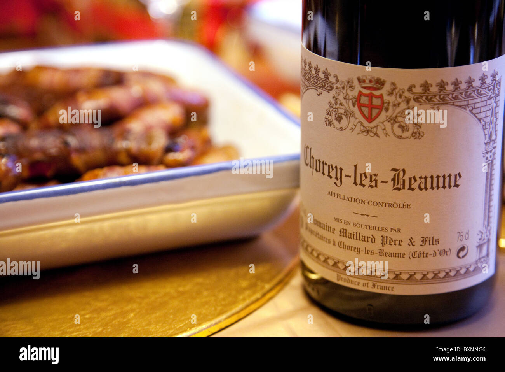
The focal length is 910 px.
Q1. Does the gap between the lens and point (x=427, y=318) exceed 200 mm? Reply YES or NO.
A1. YES

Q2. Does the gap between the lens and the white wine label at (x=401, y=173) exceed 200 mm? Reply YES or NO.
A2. YES

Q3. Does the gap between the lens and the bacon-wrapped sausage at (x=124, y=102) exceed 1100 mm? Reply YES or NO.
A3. NO

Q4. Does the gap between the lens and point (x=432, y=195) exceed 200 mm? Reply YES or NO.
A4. YES

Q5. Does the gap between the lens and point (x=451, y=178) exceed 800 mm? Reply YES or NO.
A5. NO

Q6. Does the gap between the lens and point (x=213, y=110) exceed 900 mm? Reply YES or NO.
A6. NO

